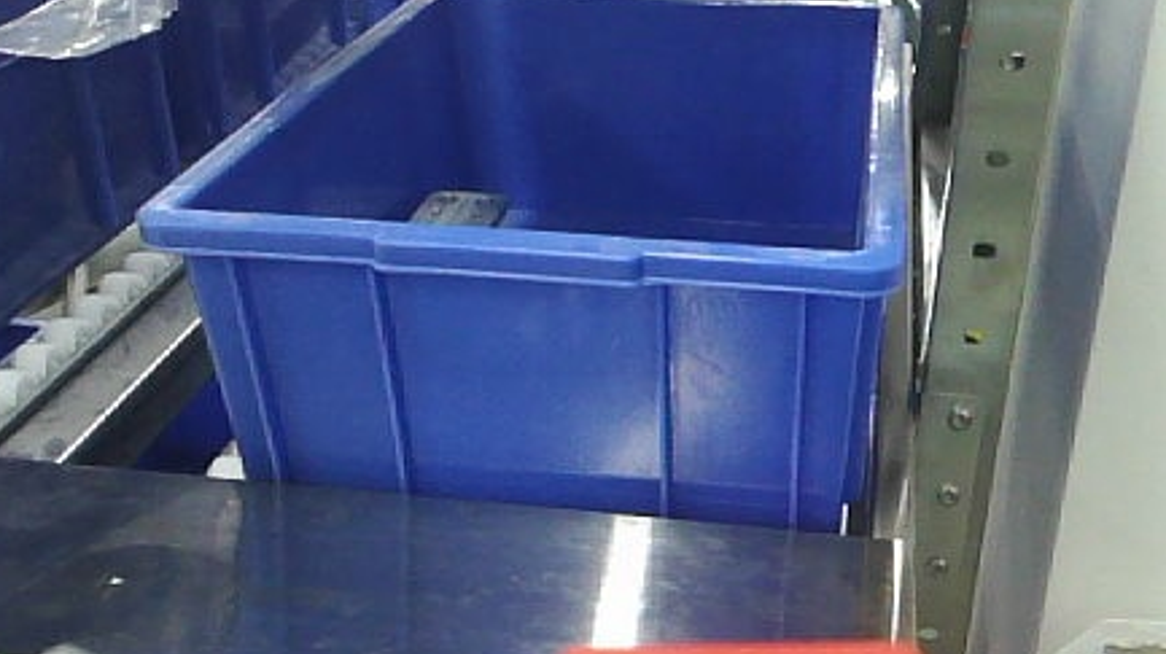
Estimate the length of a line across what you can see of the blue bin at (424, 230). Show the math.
Actual size ≈ 34.0 cm
Edges: (149, 206), (900, 272)
Apparent size = √((900 - 149)² + (272 - 206)²) = 754 px
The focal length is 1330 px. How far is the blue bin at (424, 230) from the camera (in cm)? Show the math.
Depth = focal length · actual size / apparent size = 1330 · 34.0 / 754 = 60.0 cm
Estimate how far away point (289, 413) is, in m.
0.652
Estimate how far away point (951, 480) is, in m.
0.764
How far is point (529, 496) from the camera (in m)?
0.666
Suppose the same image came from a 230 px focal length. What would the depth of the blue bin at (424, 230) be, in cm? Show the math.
Depth = focal length · actual size / apparent size = 230 · 34.0 / 754 = 10.4 cm
